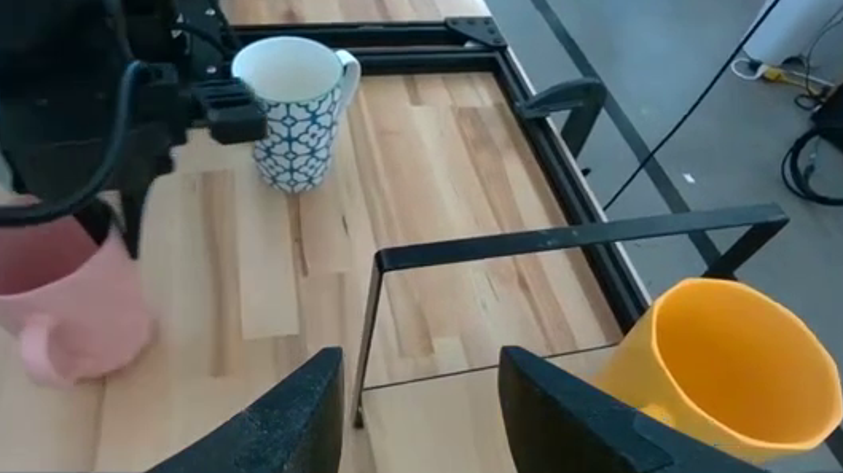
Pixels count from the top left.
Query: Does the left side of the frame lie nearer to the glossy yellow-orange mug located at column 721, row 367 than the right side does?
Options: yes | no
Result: no
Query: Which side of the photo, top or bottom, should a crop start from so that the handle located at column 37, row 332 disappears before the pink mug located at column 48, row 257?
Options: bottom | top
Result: bottom
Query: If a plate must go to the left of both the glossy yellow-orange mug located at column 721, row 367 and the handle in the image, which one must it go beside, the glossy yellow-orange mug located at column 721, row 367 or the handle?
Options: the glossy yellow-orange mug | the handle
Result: the handle
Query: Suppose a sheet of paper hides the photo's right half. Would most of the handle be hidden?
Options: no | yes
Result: no
